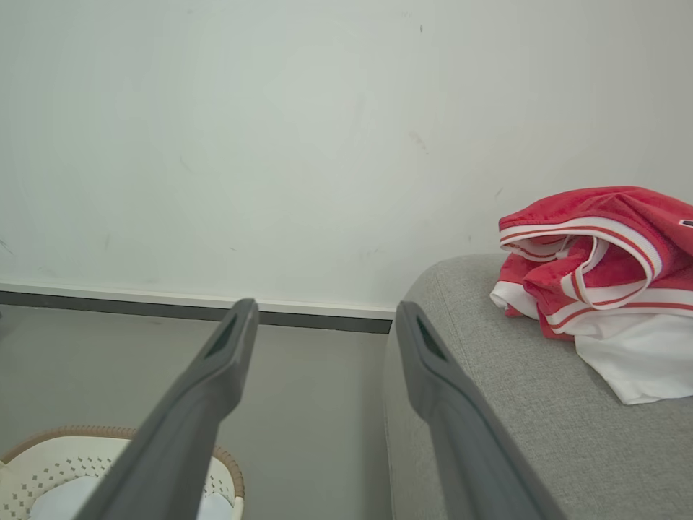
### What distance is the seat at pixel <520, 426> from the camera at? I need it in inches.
About 9.5 inches.

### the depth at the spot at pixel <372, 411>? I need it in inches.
About 24.8 inches.

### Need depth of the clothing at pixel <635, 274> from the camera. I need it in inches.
About 10.1 inches.

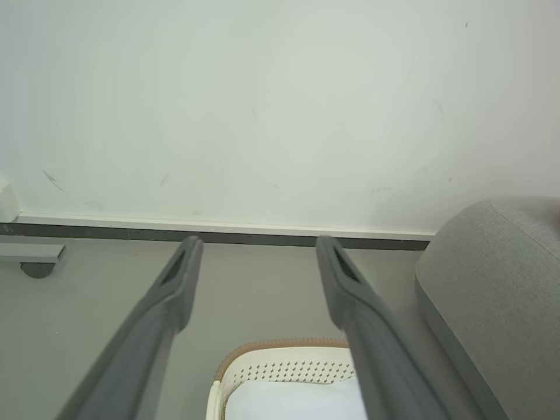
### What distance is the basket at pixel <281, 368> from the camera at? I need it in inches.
About 17.9 inches.

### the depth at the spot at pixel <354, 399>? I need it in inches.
About 18.0 inches.

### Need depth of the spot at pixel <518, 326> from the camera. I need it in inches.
About 17.6 inches.

